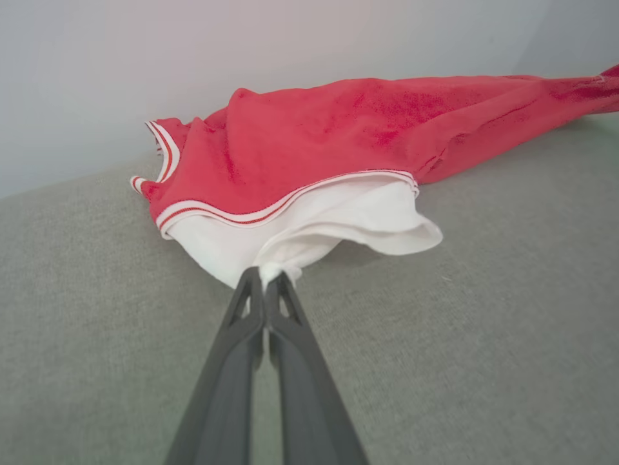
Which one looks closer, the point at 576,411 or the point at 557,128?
the point at 576,411

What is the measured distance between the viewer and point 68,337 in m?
0.184

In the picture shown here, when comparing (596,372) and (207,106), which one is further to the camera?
(207,106)

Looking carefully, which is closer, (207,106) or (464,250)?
(464,250)

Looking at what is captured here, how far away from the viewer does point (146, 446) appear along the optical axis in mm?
154

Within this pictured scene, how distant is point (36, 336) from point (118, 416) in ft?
0.278

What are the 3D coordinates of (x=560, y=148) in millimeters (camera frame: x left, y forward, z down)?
(-221, 296, -75)

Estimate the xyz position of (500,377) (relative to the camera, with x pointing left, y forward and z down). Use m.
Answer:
(-0.102, 0.180, 0.077)

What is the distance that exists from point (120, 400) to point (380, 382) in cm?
14.5

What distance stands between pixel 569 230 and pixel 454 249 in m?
0.086

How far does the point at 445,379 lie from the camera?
0.585 feet

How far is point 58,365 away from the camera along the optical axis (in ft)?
0.572

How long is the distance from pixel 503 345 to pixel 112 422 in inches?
8.71

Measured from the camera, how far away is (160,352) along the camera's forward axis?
0.593 ft

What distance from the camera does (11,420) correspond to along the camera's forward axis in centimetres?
15.6

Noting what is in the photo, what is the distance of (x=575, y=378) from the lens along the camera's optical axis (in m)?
0.180

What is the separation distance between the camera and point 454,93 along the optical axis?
0.291 meters
